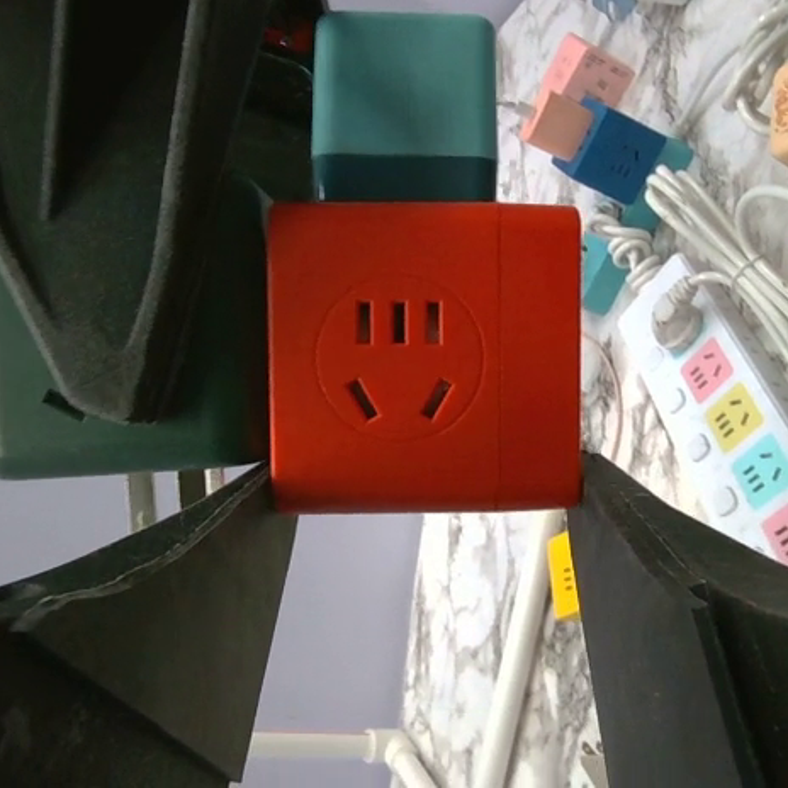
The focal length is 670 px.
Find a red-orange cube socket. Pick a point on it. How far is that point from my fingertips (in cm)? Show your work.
Where the fingertips would meet: pixel (437, 472), depth: about 14.9 cm
Red-orange cube socket: pixel (425, 320), depth: about 12.5 cm
Ahead = object depth - fingertip depth = 12.5 - 14.9 = -2.4 cm
Right of the fingertips: about -0.1 cm
Down from the fingertips: about -3.2 cm
Straight-line distance = sqrt(ahead^2 + right^2 + down^2) = sqrt((-2.4)^2 + (-0.1)^2 + (-3.2)^2) = 4.0 cm
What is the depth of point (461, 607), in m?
0.713
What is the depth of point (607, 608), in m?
0.112
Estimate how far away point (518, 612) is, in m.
0.577
